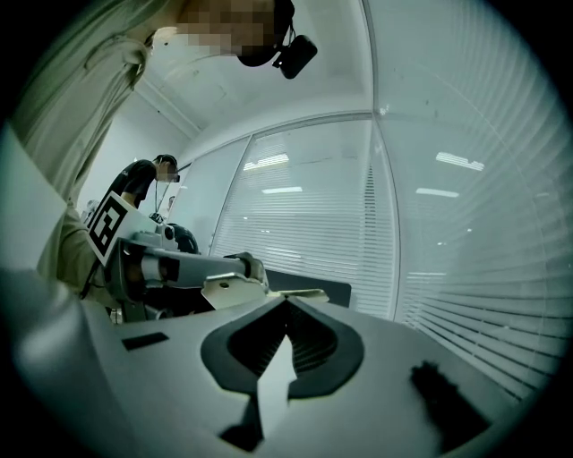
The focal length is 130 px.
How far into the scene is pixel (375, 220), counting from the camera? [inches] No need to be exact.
Roughly 24 in.
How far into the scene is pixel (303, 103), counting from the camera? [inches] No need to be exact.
Roughly 40 in.
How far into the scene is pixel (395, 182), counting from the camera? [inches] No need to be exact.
Roughly 23 in.
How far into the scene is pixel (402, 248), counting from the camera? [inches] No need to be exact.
Roughly 20 in.
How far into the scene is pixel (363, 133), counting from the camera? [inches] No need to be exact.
Roughly 29 in.
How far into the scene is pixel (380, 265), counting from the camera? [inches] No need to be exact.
Roughly 22 in.
